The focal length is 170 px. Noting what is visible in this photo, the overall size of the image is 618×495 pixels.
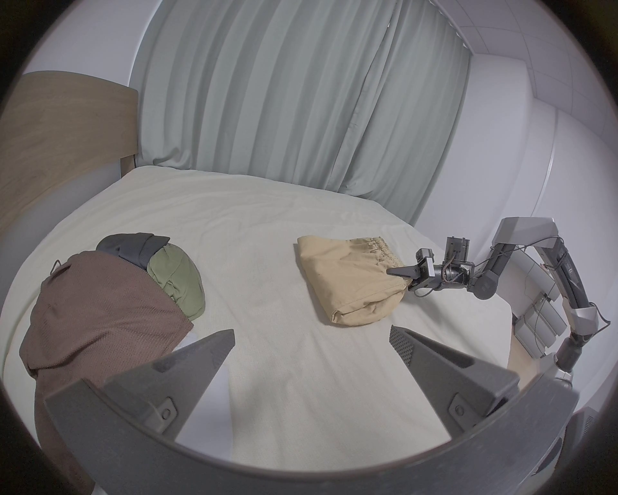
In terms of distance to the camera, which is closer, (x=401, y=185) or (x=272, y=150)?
(x=272, y=150)

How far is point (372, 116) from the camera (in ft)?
3.49

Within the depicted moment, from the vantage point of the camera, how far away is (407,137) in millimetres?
1246

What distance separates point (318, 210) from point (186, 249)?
60.1 cm

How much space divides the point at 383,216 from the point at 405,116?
981 millimetres

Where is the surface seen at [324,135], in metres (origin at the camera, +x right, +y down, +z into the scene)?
(0.117, -0.819, 1.074)

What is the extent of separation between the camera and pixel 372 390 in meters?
0.19

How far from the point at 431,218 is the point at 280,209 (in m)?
2.00

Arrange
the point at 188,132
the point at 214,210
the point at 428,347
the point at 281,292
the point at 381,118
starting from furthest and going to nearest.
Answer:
the point at 381,118 → the point at 188,132 → the point at 214,210 → the point at 281,292 → the point at 428,347

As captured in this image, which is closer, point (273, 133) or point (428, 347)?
point (428, 347)

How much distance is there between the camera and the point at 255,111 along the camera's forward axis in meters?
0.82

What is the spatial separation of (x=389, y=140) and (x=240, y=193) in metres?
1.35

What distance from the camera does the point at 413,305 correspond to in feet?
1.23

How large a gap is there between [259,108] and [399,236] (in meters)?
1.12

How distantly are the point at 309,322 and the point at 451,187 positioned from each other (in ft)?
7.41

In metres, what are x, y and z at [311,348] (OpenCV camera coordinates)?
(0.004, 0.152, 0.230)

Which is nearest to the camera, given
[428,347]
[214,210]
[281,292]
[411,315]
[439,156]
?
[428,347]

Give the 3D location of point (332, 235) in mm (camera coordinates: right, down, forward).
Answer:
(84, -45, 586)

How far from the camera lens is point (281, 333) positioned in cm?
23.8

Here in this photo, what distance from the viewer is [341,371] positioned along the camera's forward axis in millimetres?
209

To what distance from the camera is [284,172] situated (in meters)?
1.14

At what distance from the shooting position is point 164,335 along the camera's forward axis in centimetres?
14.5

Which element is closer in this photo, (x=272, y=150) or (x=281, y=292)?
(x=281, y=292)
